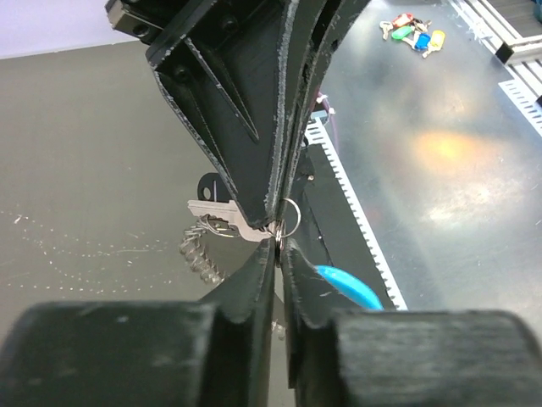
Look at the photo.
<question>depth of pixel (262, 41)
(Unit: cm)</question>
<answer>12.7</answer>
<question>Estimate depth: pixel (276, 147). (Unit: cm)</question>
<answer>13.0</answer>
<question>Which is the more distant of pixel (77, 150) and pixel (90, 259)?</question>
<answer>pixel (77, 150)</answer>
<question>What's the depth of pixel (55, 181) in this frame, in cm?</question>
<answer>45.5</answer>
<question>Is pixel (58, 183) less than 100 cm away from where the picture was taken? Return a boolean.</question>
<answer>True</answer>
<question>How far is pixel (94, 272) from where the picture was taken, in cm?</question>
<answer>39.8</answer>
